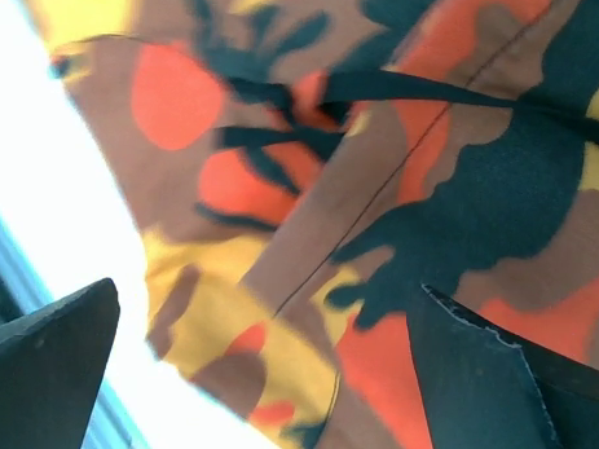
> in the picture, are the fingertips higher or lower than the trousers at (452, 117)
lower
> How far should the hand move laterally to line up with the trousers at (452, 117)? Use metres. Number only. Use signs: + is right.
0.067
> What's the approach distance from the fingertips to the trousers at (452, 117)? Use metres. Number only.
0.068
